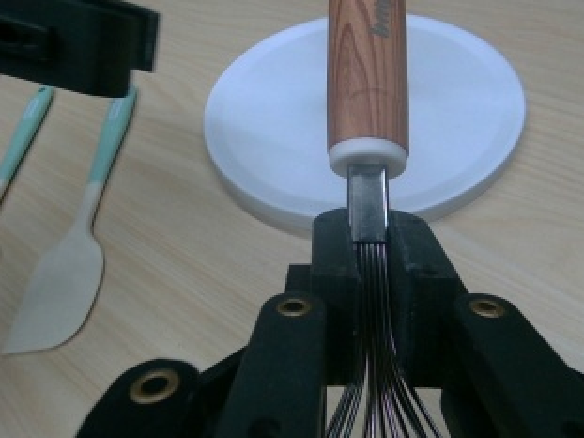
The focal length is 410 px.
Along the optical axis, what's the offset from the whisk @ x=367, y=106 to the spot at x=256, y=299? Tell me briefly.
112 millimeters.
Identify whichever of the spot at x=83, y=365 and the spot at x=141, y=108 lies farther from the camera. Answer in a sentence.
I think the spot at x=141, y=108.
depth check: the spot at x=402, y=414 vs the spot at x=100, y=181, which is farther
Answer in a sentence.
It's the spot at x=100, y=181.
